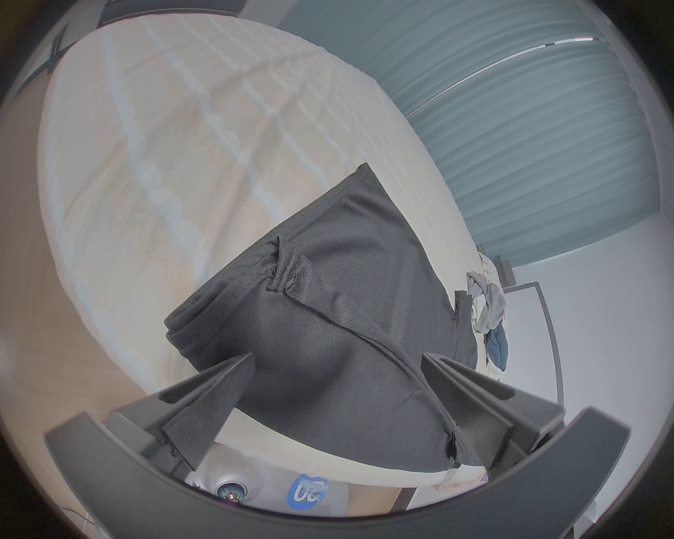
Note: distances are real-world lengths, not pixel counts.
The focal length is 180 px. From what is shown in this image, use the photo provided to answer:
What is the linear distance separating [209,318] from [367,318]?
0.429 ft

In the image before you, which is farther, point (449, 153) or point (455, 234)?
point (449, 153)

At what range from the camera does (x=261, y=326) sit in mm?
106

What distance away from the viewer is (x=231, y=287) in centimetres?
9.8

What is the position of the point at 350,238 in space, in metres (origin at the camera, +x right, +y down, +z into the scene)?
(0.015, -0.032, 0.189)

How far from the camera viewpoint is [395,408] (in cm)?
16.3

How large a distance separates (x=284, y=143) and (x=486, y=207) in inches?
69.72

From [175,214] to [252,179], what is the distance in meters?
0.067

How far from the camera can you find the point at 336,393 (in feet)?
0.415

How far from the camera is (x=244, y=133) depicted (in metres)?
0.137

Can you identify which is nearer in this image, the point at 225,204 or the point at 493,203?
the point at 225,204

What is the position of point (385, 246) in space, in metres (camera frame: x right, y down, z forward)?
(0.066, -0.031, 0.235)

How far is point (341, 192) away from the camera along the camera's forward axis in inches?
7.74

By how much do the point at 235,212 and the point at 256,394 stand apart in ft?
0.407

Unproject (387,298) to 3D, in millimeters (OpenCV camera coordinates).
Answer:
(61, 33, 207)

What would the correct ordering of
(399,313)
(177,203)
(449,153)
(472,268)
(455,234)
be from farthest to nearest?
(449,153), (472,268), (455,234), (399,313), (177,203)

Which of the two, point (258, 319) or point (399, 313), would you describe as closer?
point (258, 319)

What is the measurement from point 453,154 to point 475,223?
64.8cm

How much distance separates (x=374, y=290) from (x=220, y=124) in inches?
8.94

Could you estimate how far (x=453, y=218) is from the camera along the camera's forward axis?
72.5 cm

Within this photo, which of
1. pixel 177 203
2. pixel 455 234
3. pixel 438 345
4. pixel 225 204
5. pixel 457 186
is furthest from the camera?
pixel 457 186

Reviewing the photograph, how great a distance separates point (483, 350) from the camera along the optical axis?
64.1cm

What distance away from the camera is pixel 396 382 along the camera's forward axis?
0.571 ft
